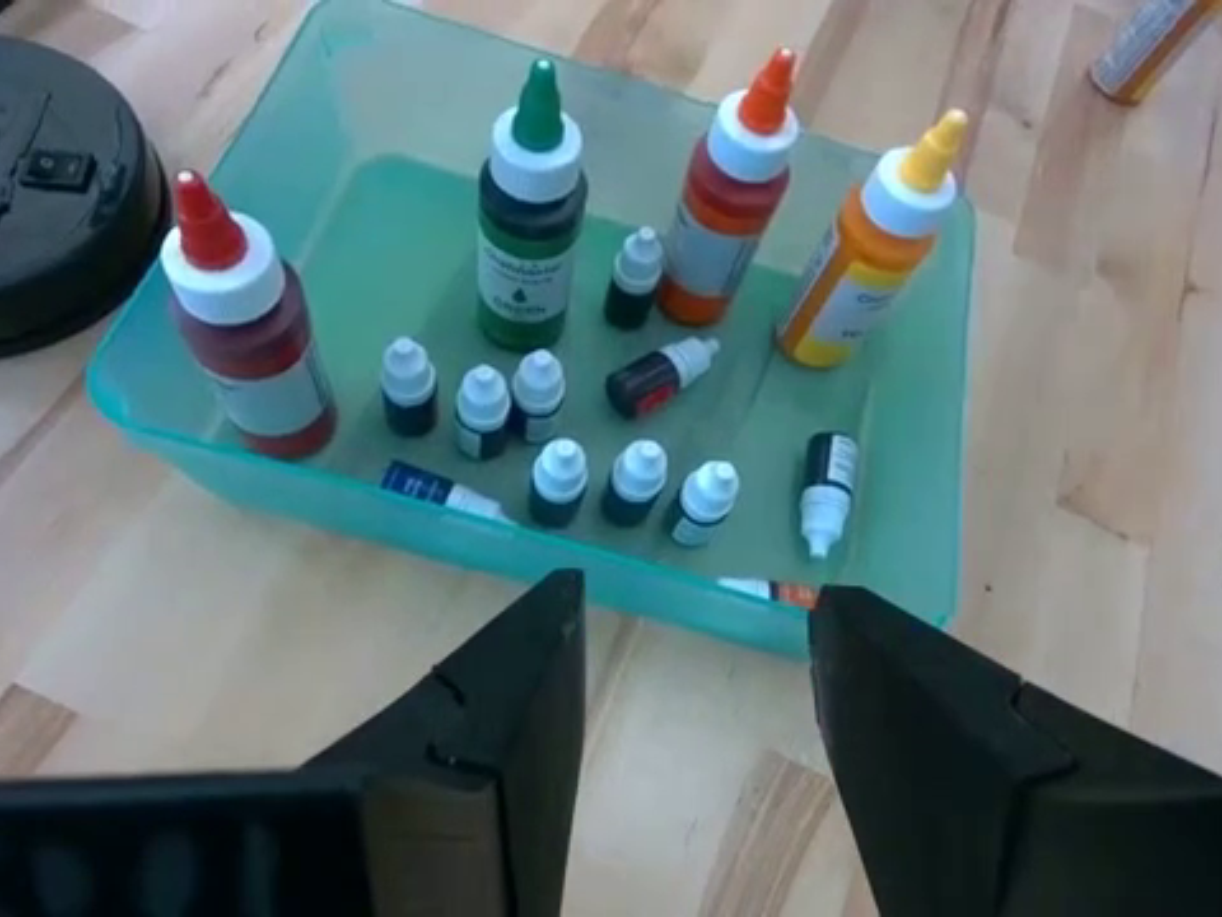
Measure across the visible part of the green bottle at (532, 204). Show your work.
Actual size: about 3.3 cm
Edge pixels: (479, 203), (583, 206)
Apparent size = sqrt((583 - 479)^2 + (206 - 203)^2) = 104 px
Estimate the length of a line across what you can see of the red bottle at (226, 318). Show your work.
Actual size: about 3.2 cm
Edge pixels: (181, 331), (303, 297)
Apparent size = sqrt((303 - 181)^2 + (331 - 297)^2) = 127 px
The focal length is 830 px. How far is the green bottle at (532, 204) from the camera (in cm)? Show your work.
Distance from the camera = focal length * actual size / apparent size = 830 * 3.3 / 104 = 26.3 cm
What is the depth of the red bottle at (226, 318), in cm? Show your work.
Distance from the camera = focal length * actual size / apparent size = 830 * 3.2 / 127 = 20.9 cm
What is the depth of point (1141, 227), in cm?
41.6
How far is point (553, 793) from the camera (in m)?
0.08
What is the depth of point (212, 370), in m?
0.23
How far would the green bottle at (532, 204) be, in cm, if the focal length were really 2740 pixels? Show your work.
Distance from the camera = focal length * actual size / apparent size = 2740 * 3.3 / 104 = 86.9 cm
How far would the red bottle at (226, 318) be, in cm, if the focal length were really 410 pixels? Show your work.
Distance from the camera = focal length * actual size / apparent size = 410 * 3.2 / 127 = 10.3 cm
